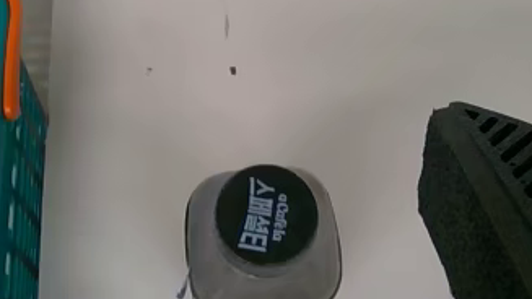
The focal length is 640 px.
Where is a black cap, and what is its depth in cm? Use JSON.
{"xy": [264, 205], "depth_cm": 22.1}
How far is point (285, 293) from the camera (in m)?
0.231
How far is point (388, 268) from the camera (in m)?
0.374
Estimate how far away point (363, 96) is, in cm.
42.1
